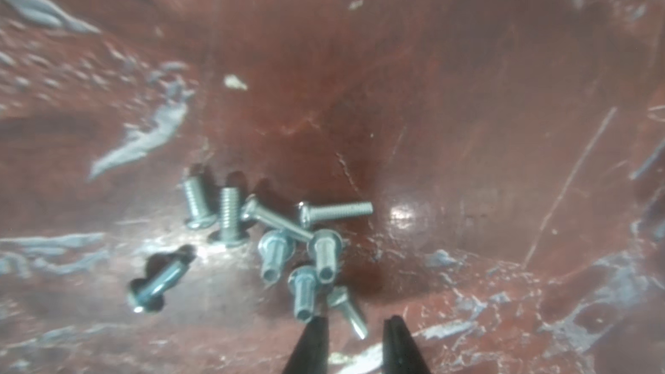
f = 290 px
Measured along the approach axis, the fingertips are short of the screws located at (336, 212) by 0.011m.
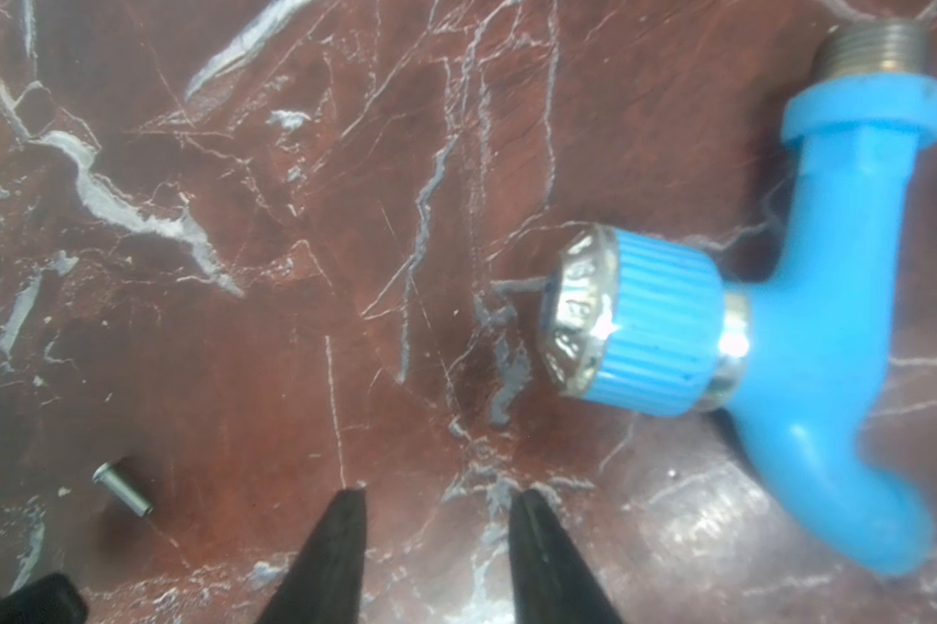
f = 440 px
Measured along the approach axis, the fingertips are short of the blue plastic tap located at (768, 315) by 0.016m.
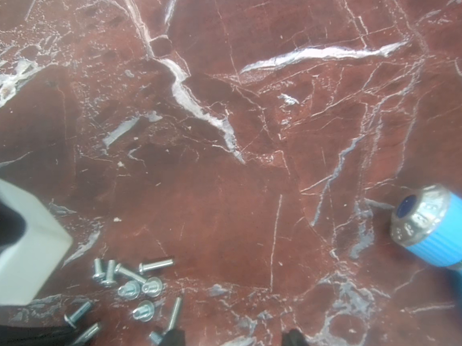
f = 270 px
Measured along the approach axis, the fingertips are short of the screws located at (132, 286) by 0.071m.
